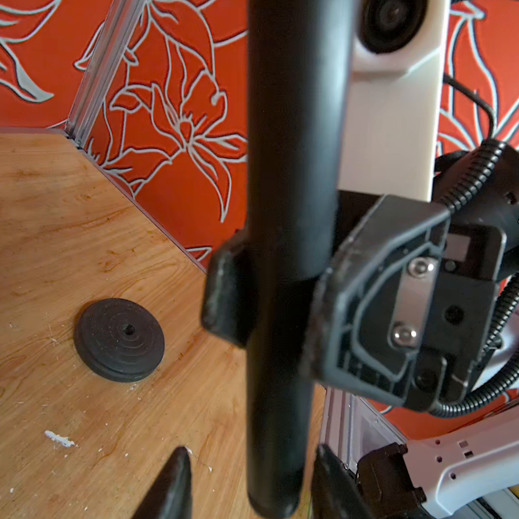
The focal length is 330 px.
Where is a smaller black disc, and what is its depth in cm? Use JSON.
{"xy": [120, 334], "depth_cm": 40.3}
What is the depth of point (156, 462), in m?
0.354
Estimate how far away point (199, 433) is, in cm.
40.9
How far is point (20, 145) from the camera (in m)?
0.547
